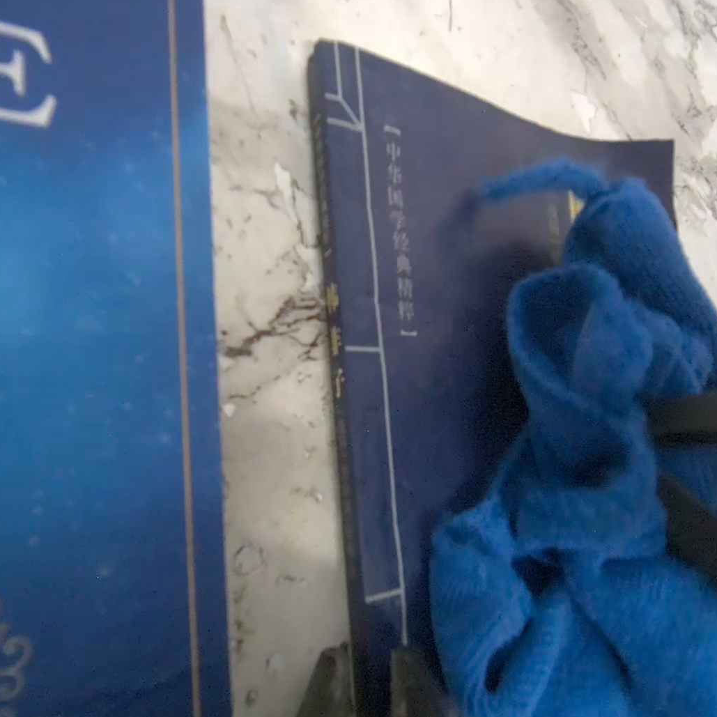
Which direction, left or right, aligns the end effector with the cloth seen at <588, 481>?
Right.
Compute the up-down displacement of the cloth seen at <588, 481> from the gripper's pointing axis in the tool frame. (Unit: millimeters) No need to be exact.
Up by 30 millimeters.
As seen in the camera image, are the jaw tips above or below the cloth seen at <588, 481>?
Below.
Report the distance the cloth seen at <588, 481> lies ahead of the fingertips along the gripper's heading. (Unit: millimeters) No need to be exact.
16 millimeters.
